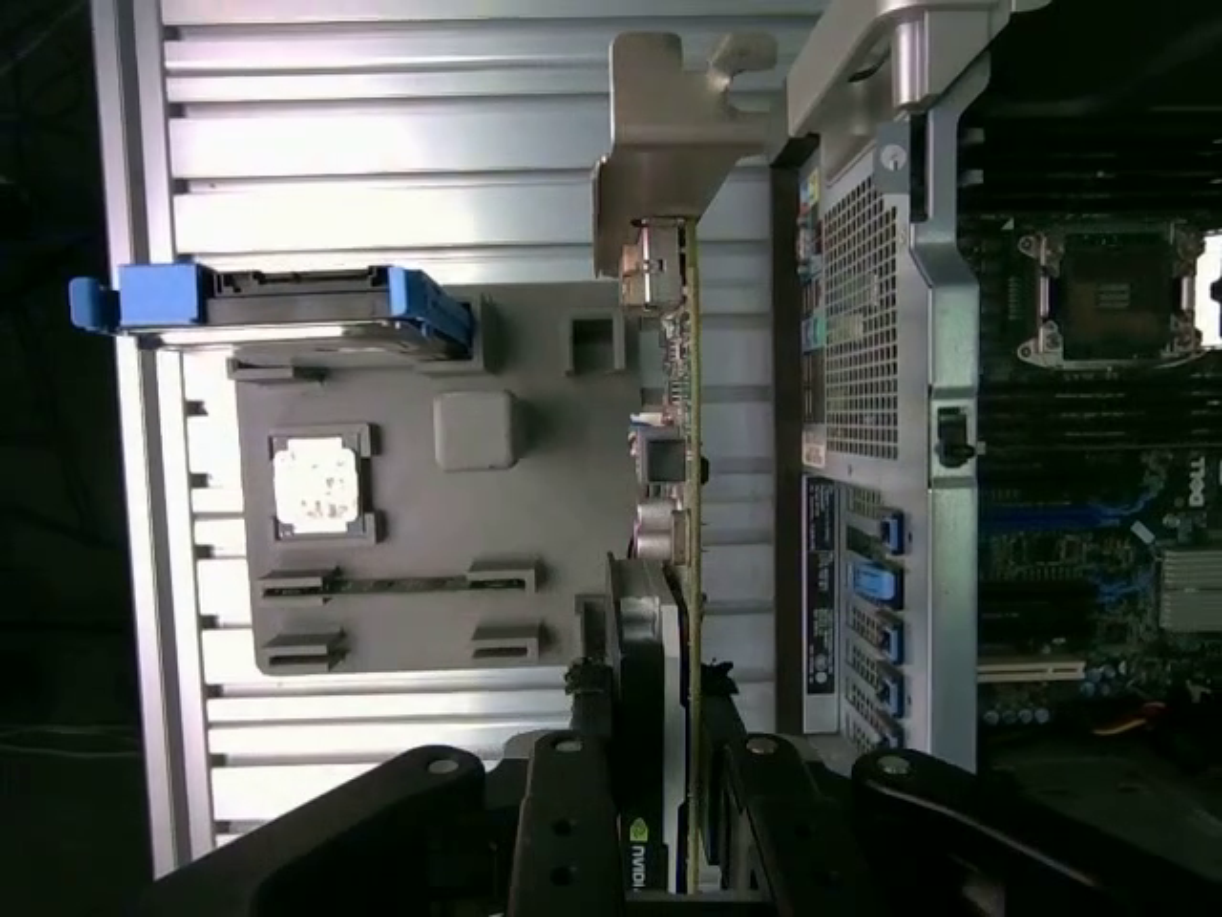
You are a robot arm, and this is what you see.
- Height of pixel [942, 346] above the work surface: 6.2 inches
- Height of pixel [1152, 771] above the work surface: 1.5 inches
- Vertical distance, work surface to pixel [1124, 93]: 0.9 inches
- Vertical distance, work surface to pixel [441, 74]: 0.0 inches
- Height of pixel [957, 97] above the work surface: 5.6 inches
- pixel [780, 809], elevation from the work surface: 12.6 inches
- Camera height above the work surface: 16.1 inches
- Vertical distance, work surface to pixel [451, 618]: 0.0 inches
